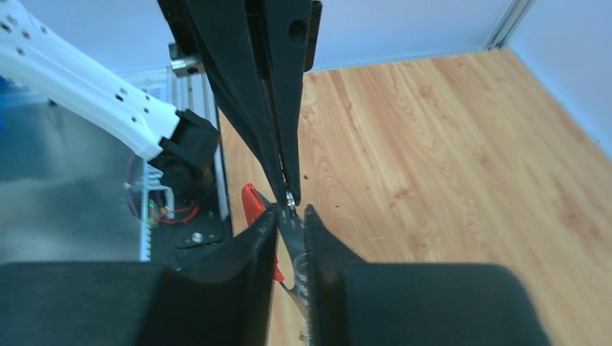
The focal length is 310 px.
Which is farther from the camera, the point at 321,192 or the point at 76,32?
the point at 76,32

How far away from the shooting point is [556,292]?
445 millimetres

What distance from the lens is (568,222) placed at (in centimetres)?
50.8

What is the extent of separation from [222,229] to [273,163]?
35.7 cm

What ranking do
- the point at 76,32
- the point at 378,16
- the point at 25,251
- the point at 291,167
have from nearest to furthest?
the point at 291,167, the point at 25,251, the point at 76,32, the point at 378,16

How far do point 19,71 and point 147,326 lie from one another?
1.229 feet

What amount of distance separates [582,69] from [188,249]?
0.822m

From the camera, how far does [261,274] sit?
0.352 feet

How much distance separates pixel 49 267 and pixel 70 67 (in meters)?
0.370

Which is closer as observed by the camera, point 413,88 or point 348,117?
point 348,117

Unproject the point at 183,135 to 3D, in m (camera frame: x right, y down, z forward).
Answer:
(-0.151, -0.046, 0.392)

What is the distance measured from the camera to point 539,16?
69.4 centimetres

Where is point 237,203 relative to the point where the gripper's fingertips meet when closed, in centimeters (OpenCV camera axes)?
(-9.9, 3.3, 34.9)

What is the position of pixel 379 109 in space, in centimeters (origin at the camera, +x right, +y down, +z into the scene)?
(15.3, -12.3, 62.4)

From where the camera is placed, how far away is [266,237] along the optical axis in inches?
4.57

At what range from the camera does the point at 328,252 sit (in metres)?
0.087

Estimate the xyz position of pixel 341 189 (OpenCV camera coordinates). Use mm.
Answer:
(63, 31, 521)

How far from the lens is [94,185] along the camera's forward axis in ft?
1.647

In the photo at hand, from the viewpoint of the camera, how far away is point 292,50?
12.3 cm

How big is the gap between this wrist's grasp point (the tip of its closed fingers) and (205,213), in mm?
364

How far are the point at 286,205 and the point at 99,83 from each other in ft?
0.979

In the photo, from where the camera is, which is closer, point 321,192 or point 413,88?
point 321,192

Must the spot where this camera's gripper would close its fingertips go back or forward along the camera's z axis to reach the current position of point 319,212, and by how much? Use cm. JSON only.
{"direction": "forward", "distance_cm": 34.9}

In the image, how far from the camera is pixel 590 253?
0.481 metres

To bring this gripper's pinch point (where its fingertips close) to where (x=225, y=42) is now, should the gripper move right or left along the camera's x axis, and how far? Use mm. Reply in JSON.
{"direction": "left", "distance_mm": 23}

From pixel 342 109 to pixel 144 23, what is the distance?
0.407 m

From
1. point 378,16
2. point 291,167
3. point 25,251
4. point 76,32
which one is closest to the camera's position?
point 291,167
